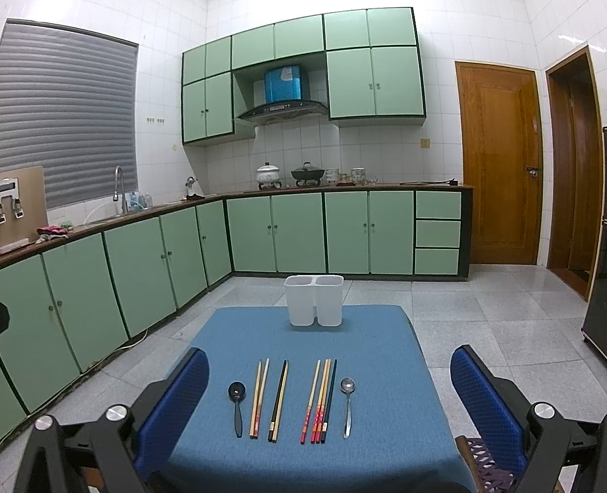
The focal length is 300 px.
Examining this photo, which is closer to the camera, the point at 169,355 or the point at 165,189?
the point at 169,355

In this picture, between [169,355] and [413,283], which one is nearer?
[169,355]

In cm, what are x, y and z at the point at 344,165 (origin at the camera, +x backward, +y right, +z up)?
(-282.0, 39.0, 78.4)

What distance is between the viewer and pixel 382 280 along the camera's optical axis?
2.440 meters

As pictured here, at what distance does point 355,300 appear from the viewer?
2.127 metres

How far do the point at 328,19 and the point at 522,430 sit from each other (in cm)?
288.5

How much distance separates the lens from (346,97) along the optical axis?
2236mm

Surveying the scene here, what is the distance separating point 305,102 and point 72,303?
7.297ft

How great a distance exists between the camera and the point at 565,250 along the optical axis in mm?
2164

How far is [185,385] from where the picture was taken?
92 millimetres

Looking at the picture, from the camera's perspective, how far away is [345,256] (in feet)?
8.158

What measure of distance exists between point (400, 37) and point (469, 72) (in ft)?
2.720

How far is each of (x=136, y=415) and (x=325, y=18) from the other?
2.889 m

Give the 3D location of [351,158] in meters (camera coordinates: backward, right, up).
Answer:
(-2.787, 0.453, 0.847)

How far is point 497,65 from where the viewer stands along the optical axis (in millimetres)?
2083

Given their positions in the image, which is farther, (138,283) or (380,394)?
(138,283)

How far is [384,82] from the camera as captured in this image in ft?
6.928
